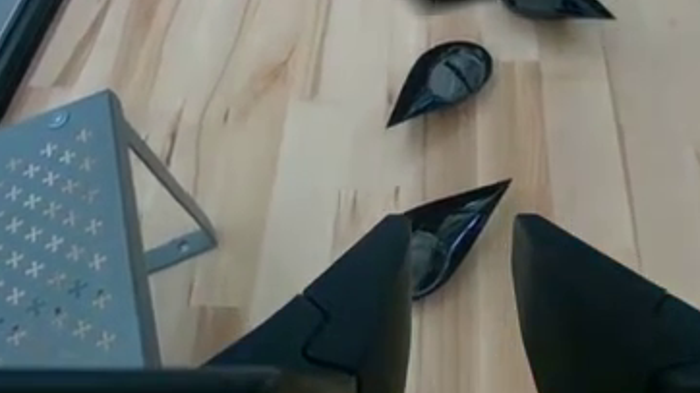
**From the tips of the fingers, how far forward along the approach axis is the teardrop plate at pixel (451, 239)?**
0.213 metres

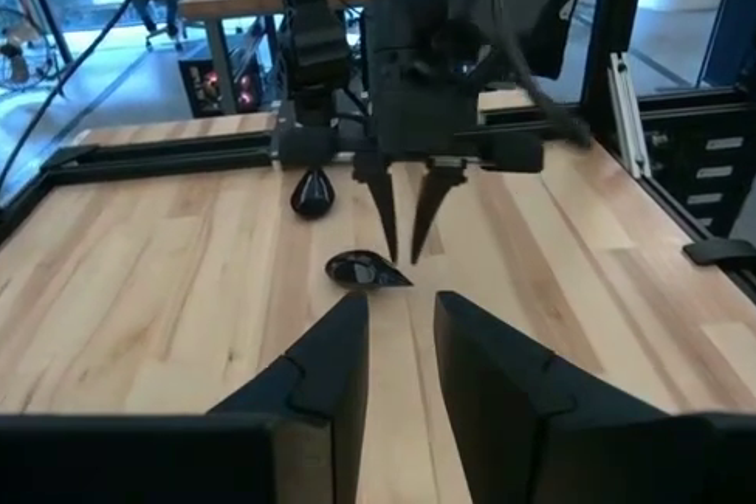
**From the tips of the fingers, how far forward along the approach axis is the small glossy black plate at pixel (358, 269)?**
0.322 metres

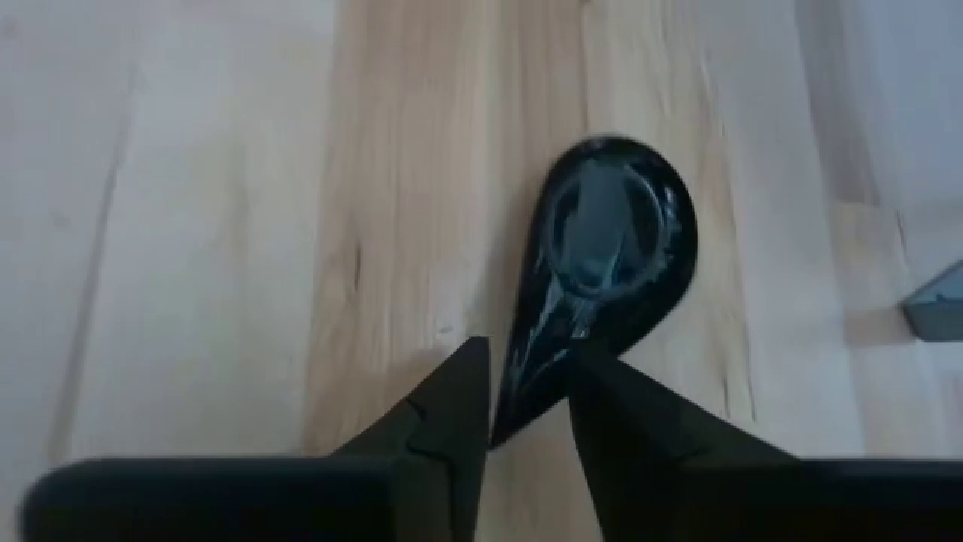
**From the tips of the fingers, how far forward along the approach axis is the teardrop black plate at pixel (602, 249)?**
0.021 metres

